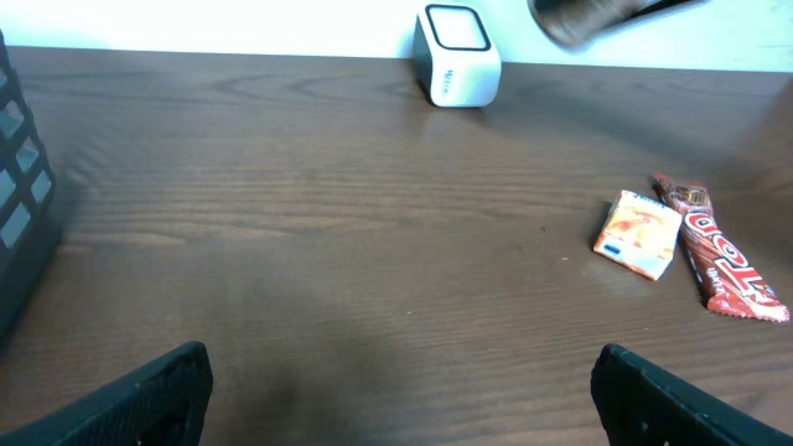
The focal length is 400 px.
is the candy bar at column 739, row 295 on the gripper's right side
yep
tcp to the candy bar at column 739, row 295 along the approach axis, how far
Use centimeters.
18.0 centimeters
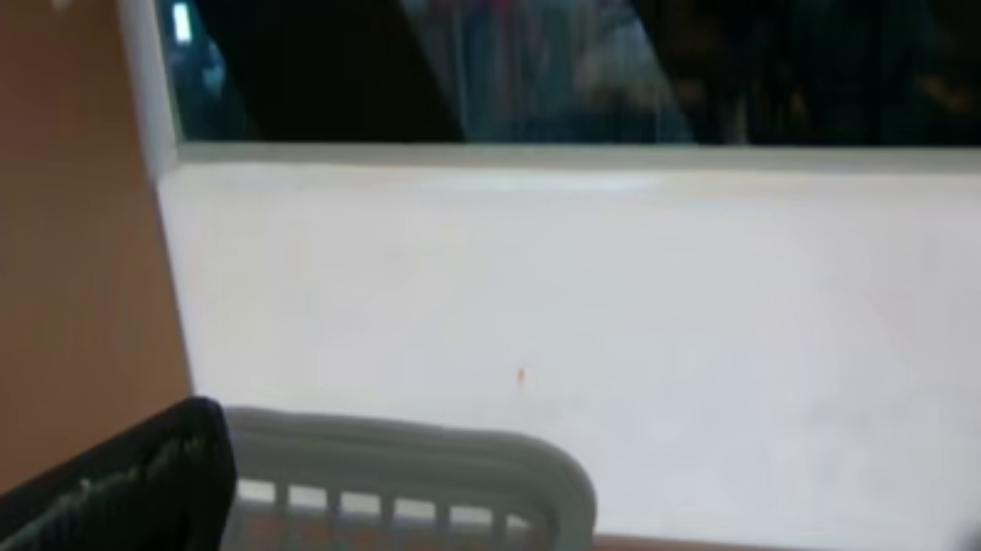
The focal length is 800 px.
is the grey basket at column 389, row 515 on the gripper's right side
nope
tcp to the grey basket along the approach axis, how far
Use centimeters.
25.9 centimeters
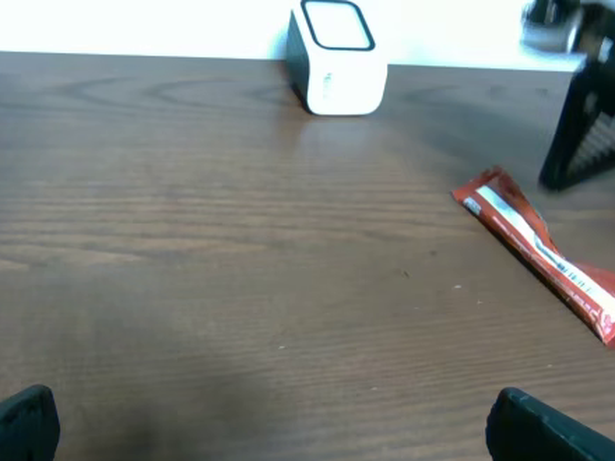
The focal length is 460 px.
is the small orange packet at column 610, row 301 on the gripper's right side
yep
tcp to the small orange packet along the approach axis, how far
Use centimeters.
20.1 centimeters
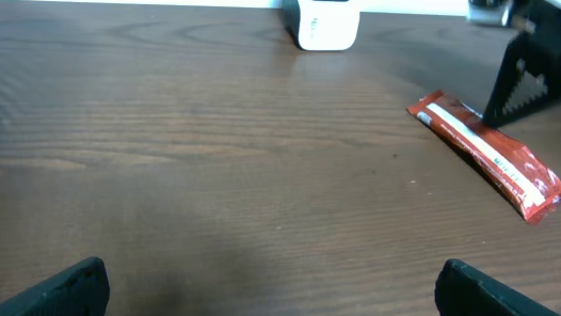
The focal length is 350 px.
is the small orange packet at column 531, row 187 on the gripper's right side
yep
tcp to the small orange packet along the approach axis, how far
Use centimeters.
20.6 centimeters
